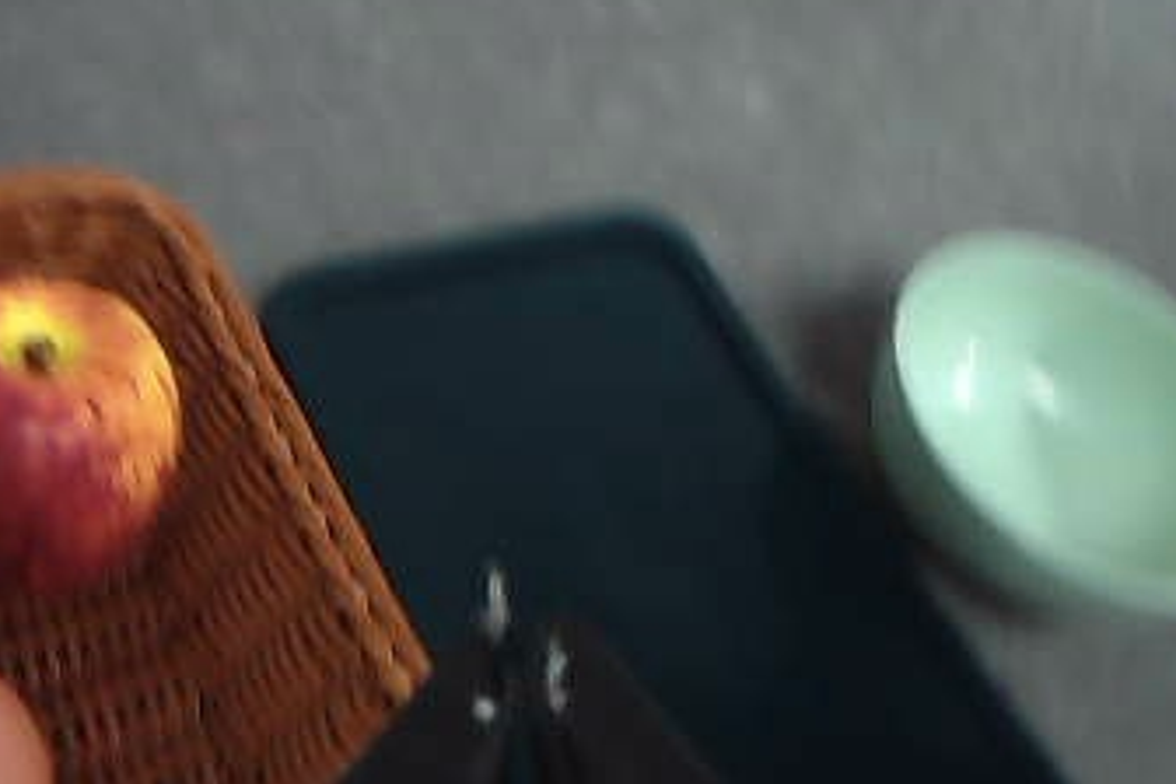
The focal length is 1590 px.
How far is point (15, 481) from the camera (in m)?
0.35
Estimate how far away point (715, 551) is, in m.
0.49
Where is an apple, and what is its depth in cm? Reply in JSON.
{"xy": [29, 407], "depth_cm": 35.6}
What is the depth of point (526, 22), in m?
0.64
